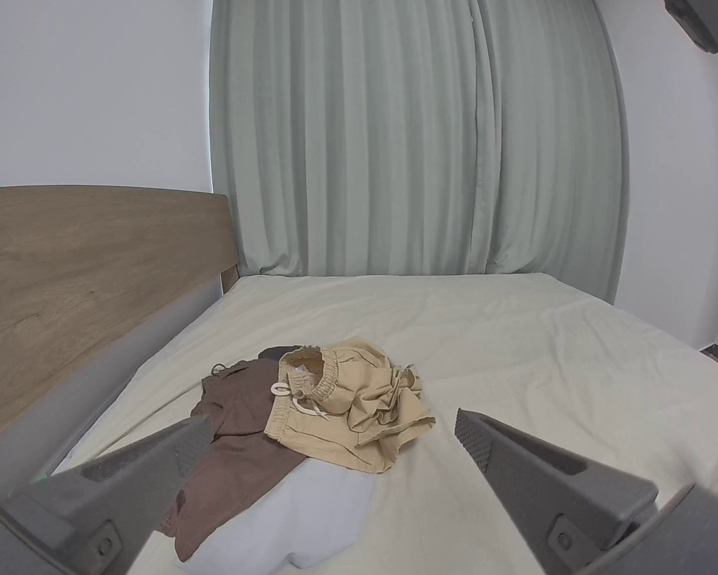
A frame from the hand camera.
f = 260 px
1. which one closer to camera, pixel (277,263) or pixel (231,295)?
Pixel (231,295).
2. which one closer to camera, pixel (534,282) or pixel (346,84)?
Pixel (346,84).
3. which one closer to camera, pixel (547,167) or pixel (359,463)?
Pixel (359,463).
